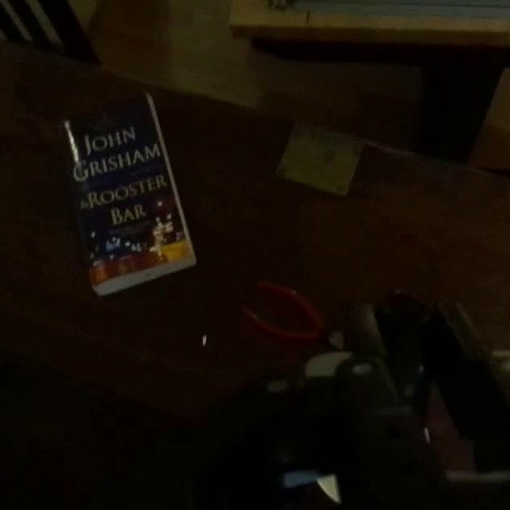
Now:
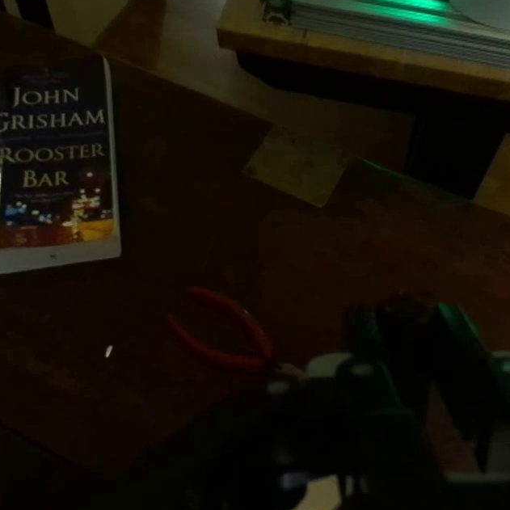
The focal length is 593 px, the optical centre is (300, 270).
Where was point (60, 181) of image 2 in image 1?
[139, 213]
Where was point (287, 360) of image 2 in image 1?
[336, 329]
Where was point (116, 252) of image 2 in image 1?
[193, 262]
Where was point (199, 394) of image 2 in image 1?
[276, 362]
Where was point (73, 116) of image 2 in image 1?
[135, 154]
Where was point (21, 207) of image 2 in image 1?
[116, 241]
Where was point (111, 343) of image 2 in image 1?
[204, 334]
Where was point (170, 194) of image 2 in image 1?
[223, 203]
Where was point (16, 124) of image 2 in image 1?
[94, 170]
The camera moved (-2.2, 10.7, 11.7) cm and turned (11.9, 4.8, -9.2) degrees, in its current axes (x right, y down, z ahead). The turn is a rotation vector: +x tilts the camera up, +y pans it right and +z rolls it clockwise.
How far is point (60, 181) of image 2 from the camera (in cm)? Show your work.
Same point in image 1: (139, 213)
Lens distortion: small
Corrected for the turn = (139, 213) rotated by (-11.9, -4.8, 9.2) degrees = (86, 307)
Shift in y = 307 - 181 = 126 px
Pixels from centre = 307 - 270 = 37 px
Depth = (focal length · move down - pixels from centre · move ahead) / shift = (593 · 10.7 - 37 · 11.7) / 126 = (6345.1 - 432.9) / 126 = 5912.2 / 126 = 46.9 cm
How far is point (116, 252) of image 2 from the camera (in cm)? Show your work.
Same point in image 1: (193, 262)
Lens distortion: small
Corrected for the turn = (193, 262) rotated by (-11.9, -4.8, 9.2) degrees = (131, 365)
Shift in y = 365 - 252 = 113 px
Pixels from centre = 365 - 270 = 95 px
Depth = (focal length · move down - pixels from centre · move ahead) / shift = (593 · 10.7 - 95 · 11.7) / 113 = (6345.1 - 1111.5) / 113 = 5233.6 / 113 = 46.3 cm
